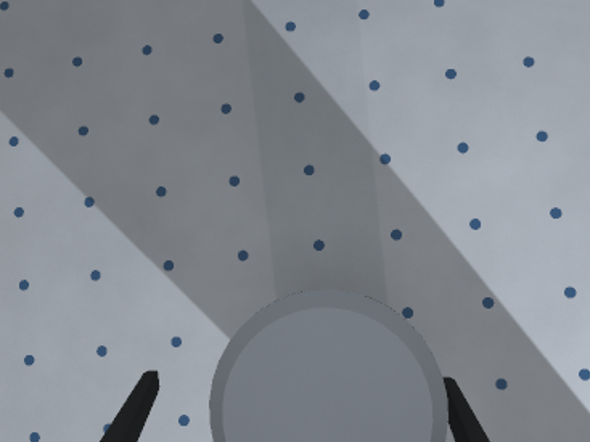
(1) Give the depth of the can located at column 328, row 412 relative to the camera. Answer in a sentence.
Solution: In this image, the depth of the can located at column 328, row 412 is roughly 10.1 centimetres.
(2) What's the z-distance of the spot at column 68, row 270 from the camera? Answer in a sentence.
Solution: The spot at column 68, row 270 is at a depth of 25.3 centimetres.
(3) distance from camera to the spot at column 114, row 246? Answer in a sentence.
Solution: The estimated depth of the spot at column 114, row 246 from the camera is 25.2 centimetres.
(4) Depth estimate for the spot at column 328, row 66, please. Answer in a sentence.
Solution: The picture puts the spot at column 328, row 66 at a depth of 25.5 centimetres.
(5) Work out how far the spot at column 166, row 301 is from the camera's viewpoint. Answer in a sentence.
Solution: The estimated depth of the spot at column 166, row 301 from the camera is 24.5 centimetres.
